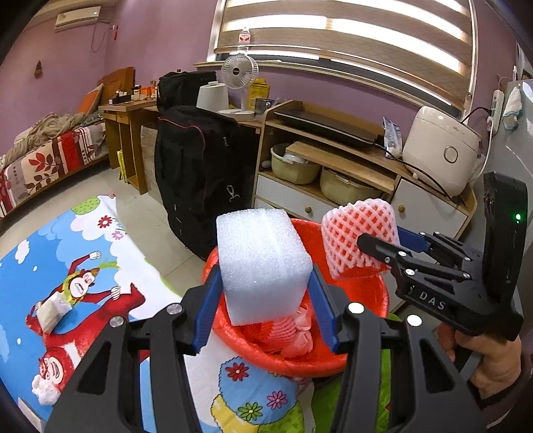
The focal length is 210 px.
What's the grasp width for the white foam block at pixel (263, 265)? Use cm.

Approx. 5.1cm

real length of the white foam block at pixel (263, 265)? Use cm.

Approx. 7.8cm

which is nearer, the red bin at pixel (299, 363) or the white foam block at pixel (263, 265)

The white foam block

